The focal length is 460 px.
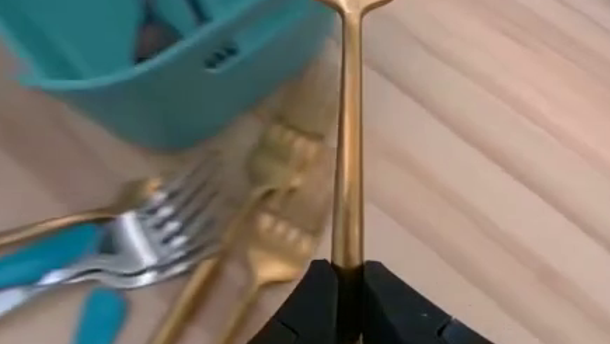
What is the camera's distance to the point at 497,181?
0.207 m

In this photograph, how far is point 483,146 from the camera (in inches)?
8.39

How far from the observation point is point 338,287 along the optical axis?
3.56 inches

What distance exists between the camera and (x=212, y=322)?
181 millimetres

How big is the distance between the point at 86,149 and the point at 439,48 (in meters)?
0.177

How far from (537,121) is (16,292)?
24.3 centimetres

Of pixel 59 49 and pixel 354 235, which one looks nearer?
pixel 354 235

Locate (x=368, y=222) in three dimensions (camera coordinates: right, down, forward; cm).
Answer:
(2.8, 2.2, 19.8)

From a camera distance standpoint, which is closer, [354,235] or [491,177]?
[354,235]

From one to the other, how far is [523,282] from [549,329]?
0.81 inches

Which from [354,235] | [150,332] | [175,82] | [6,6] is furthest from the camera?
[6,6]

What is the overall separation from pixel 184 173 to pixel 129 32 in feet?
0.267

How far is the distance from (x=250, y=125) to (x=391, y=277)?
130 mm

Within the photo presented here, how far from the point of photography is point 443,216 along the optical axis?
200 millimetres

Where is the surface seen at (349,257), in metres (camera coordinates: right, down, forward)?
(0.010, 0.019, 0.098)

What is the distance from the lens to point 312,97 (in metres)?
0.217

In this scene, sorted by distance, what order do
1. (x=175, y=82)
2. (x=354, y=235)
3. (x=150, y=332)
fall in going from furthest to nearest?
(x=150, y=332), (x=175, y=82), (x=354, y=235)

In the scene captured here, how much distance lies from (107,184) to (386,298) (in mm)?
159

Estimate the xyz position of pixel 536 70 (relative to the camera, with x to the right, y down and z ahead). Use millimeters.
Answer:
(116, -50, 229)

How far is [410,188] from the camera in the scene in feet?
0.671

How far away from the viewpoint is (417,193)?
20.4cm

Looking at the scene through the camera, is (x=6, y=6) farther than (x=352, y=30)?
Yes

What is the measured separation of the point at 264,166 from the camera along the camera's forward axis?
0.668 ft
